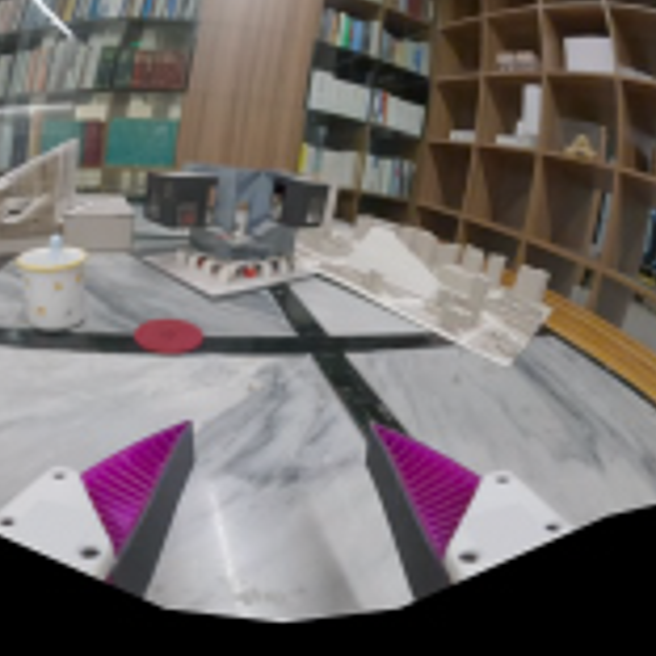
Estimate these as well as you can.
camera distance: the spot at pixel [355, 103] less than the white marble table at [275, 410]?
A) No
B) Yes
A)
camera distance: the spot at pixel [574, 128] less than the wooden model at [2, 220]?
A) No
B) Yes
A)
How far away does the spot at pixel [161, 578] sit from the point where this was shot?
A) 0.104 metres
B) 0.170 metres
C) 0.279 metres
B)
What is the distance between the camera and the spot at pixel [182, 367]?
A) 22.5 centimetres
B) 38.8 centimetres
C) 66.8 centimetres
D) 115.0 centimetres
B)
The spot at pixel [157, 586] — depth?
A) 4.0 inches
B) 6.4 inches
B)
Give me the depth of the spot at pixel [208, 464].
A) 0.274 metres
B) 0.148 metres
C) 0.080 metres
A)
